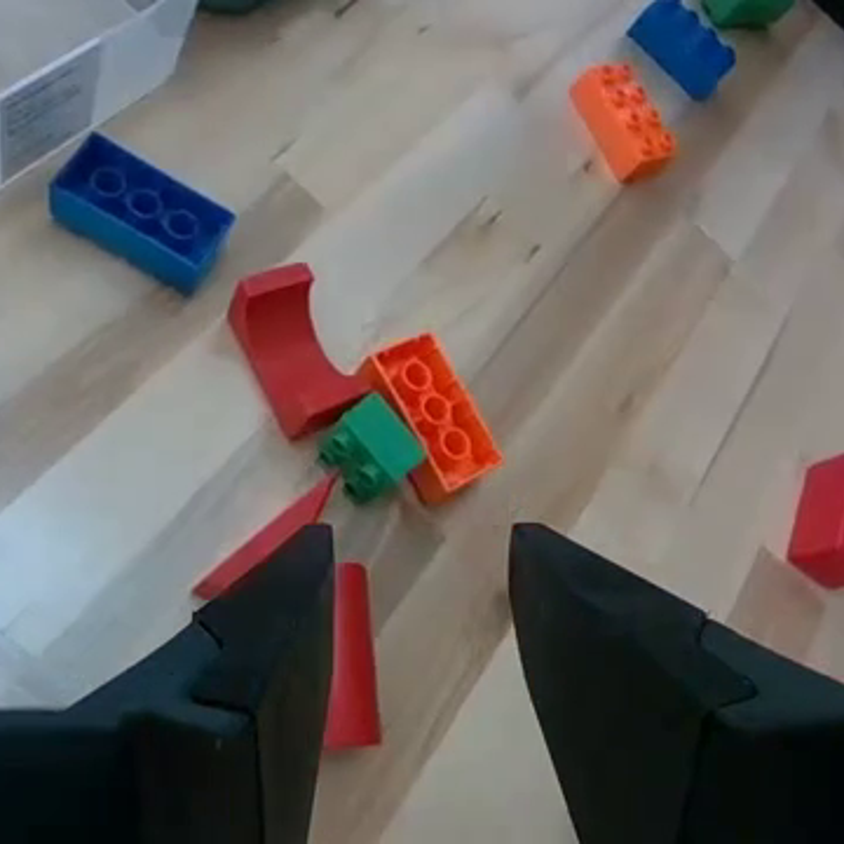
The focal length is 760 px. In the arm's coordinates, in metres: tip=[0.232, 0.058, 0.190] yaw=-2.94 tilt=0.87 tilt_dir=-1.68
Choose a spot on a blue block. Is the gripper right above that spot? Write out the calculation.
Blue block: at (120, 202)
Where the gripper would land: (199, 710)
Gap right in the picture ≈ -0.054 m
Gap up in the picture ≈ 0.185 m
Picture right, in the arm's axes = (cos(yaw), sin(yaw)) = (cos(-2.94), sin(-2.94)) = (-0.980, -0.200)
Picture up, in the arm's axes = (-sin(yaw), cos(yaw)) = (0.200, -0.980)
Move = gap right × picture right + gap up × picture up = -0.054 × (-0.980, -0.200) + 0.185 × (0.200, -0.980) = (0.090, -0.170) m
Target = tip + move = (0.232, 0.058) + (0.090, -0.170) = (0.322, -0.112) m
Distance to move = √(0.090² + (-0.170)²) = 0.192 m
Lined up (within 0.02 m)? 0.192 ≥ 0.02, so no
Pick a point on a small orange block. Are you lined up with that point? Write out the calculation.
Small orange block: at (413, 376)
Where the gripper would land: (199, 710)
Gap right in the picture ≈ 0.074 m
Gap up in the picture ≈ 0.133 m
Picture right, in the arm's axes = (cos(yaw), sin(yaw)) = (cos(-2.94), sin(-2.94)) = (-0.980, -0.200)
Picture up, in the arm's axes = (-sin(yaw), cos(yaw)) = (0.200, -0.980)
Move = gap right × picture right + gap up × picture up = 0.074 × (-0.980, -0.200) + 0.133 × (0.200, -0.980) = (-0.046, -0.145) m
Target = tip + move = (0.232, 0.058) + (-0.046, -0.145) = (0.186, -0.087) m
Distance to move = √((-0.046)² + (-0.145)²) = 0.152 m
Lined up (within 0.02 m)? 0.152 ≥ 0.02, so no
